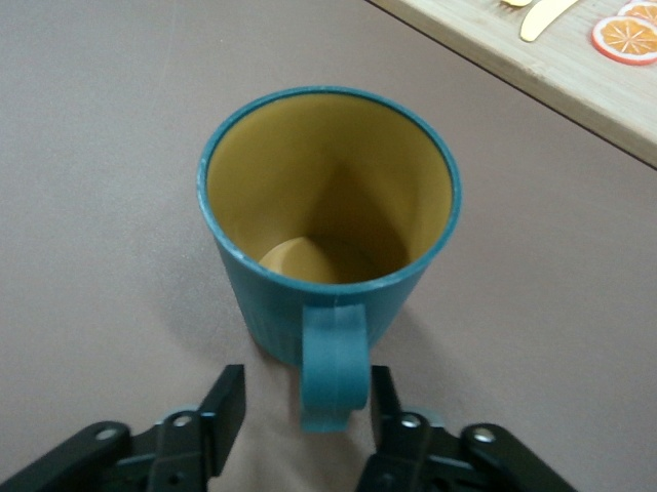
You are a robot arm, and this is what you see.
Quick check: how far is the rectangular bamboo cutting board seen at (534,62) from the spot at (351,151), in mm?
Approximately 235mm.

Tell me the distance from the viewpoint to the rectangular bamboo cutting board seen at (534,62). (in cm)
That's 30.9cm.

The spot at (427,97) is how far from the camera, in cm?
The depth is 30.0cm.

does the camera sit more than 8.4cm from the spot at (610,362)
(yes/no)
Yes.

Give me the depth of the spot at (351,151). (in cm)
Close to 16.3cm.

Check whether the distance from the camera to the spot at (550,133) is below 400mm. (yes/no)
Yes.

